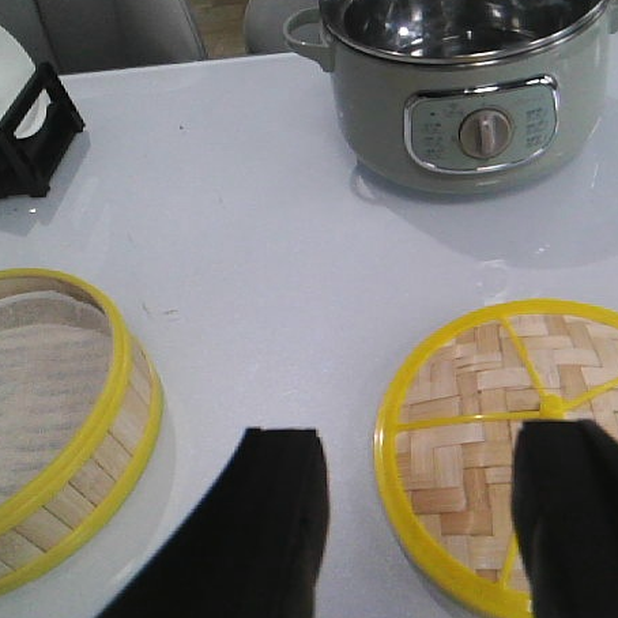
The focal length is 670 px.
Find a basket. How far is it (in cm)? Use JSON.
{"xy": [68, 398], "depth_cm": 45.1}
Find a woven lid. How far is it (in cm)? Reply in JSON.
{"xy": [512, 364], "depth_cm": 43.4}
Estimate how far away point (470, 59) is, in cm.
47.4
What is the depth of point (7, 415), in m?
0.449
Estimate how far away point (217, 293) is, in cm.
54.7
